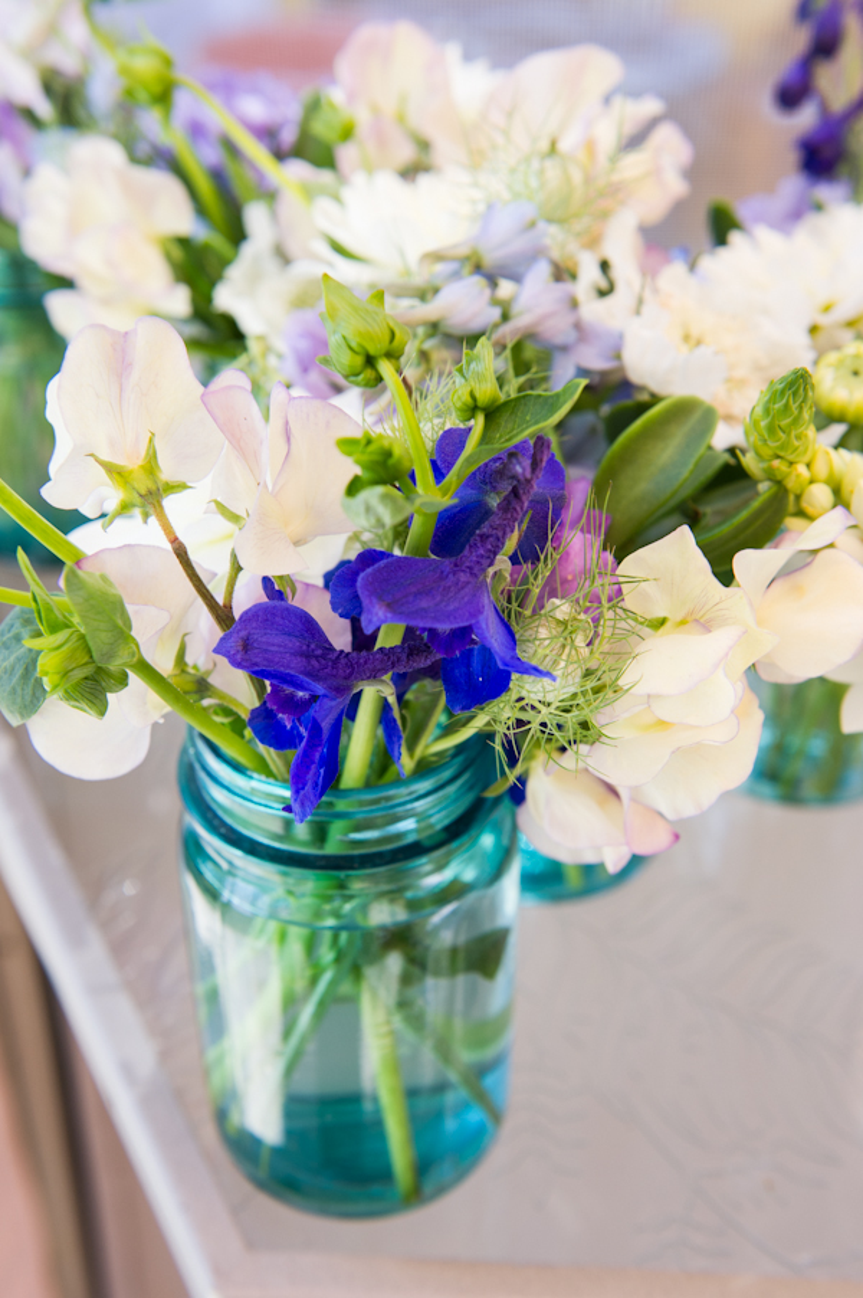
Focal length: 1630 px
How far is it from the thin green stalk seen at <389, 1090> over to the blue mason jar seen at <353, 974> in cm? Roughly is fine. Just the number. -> 4
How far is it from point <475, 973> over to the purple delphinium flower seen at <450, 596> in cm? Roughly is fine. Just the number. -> 18
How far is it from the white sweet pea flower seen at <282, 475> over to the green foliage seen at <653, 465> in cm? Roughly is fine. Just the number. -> 12
